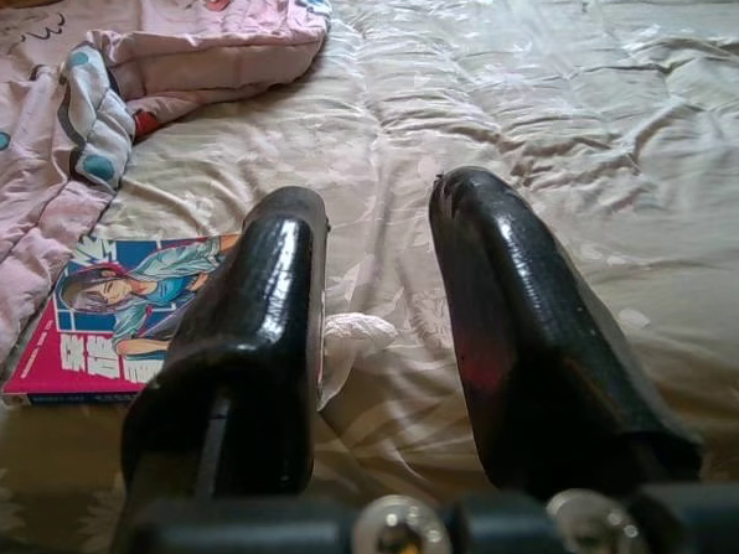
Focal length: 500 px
Input: What depth would a depth sensor at the camera report for the surface at (165, 158)? Use mm. Just the number.
Output: 550
Input: Which lies at the greater depth: the surface at (677, 99) or the surface at (402, 353)?
Output: surface at (677, 99)
Input: What depth does the camera see the surface at (470, 397) at? Use mm. Just the number.
Output: 89
Input: At what distance from the camera does the surface at (282, 14) appear? Use mm. Just the number.
Output: 818
Input: Is the surface at (334, 118) nearer than 260 mm to the camera or not?
Output: no
Input: Quick check: how far is the surface at (470, 397) from the surface at (165, 158)? Use mm. Just the number.
Output: 543
Input: distance camera the surface at (476, 89)
Use mm. Just the number.
Output: 678
